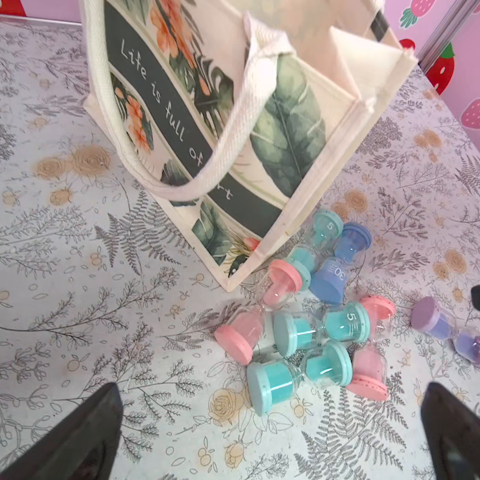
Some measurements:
**Going sideways from the right border of the picture to the handle at 242,126, would the path cross the loose purple hourglass at 463,336's horizontal position?**
yes

**With a gradient filter shading the lower part of the frame, which of the loose purple hourglass at 463,336 or the handle at 242,126 receives heavier shading?**
the loose purple hourglass

**If this image were rotated a full 360 degrees, on which side of the loose purple hourglass at 463,336 would the handle at 242,126 be, right or left?**
left

